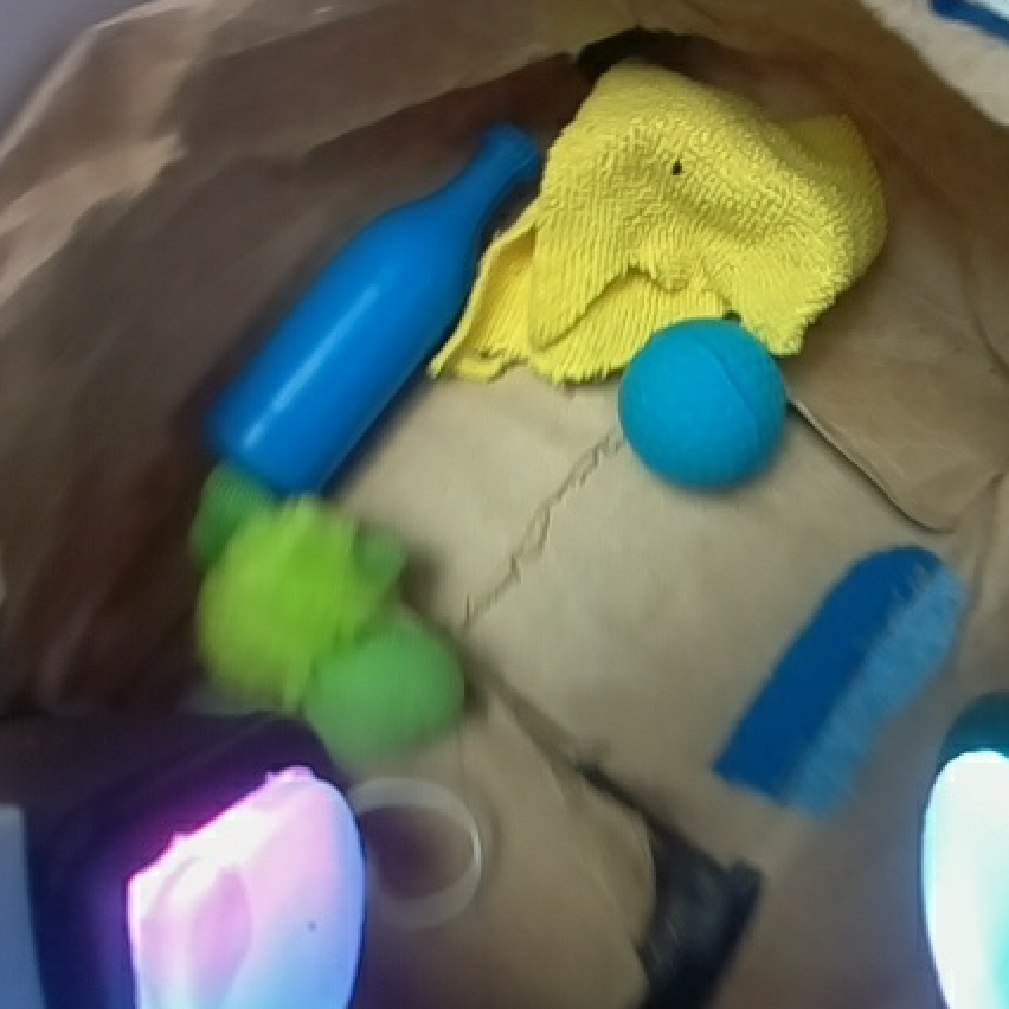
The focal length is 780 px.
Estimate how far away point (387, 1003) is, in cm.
18.8
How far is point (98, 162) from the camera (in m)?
0.138
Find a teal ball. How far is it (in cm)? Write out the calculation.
Position in the image: (702, 403)
Edge pixels: (691, 323), (715, 489)
Size in the image = sqrt((715 - 691)^2 + (489 - 323)^2) = 168 px
Actual size: about 3.9 cm
Distance from the camera = focal length * actual size / size in the image = 780 * 3.9 / 168 = 18.1 cm
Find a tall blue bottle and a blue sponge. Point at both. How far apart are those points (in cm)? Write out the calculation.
Tall blue bottle: at (368, 318), depth: about 19.3 cm
Blue sponge: at (842, 678), depth: about 18.2 cm
Difference across the image: about 14.3 cm
Depth difference = 19.3 - 18.2 = 1.1 cm
Total distance = sqrt(difference across the image^2 + depth difference^2) = sqrt(14.3^2 + 1.1^2) = 14.3 cm
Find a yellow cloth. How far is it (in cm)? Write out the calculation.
Position in the image: (690, 209)
Edge pixels: (537, 199), (808, 329)
Size in the image = sqrt((808 - 537)^2 + (329 - 199)^2) = 301 px
Actual size: about 7.0 cm
Distance from the camera = focal length * actual size / size in the image = 780 * 7.0 / 301 = 18.1 cm
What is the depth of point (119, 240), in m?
0.150
